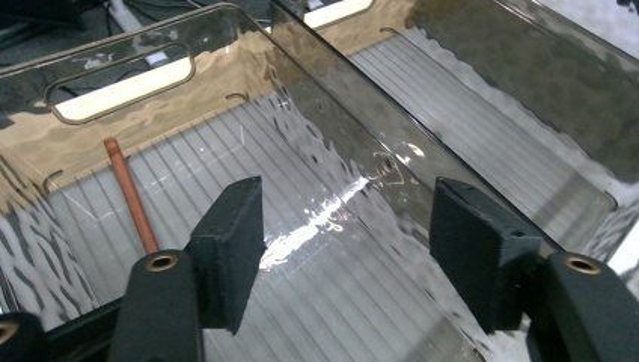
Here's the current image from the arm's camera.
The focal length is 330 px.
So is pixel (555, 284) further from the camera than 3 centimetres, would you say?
Yes.
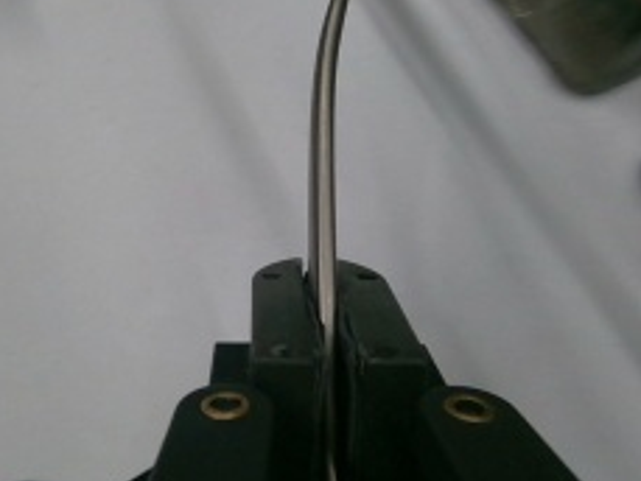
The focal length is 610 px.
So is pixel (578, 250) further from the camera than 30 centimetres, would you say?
No.
